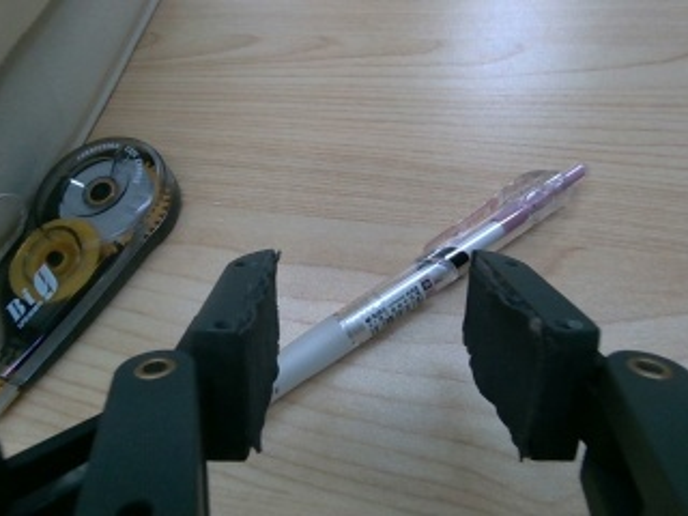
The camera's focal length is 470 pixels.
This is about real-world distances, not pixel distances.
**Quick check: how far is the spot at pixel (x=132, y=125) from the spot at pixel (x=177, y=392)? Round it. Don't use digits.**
seventeen centimetres

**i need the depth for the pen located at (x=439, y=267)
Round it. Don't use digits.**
fourteen centimetres

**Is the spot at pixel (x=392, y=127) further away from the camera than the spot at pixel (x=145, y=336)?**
yep

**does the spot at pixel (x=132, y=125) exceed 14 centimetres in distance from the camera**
yep

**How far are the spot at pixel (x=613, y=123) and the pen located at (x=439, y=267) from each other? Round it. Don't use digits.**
nine centimetres

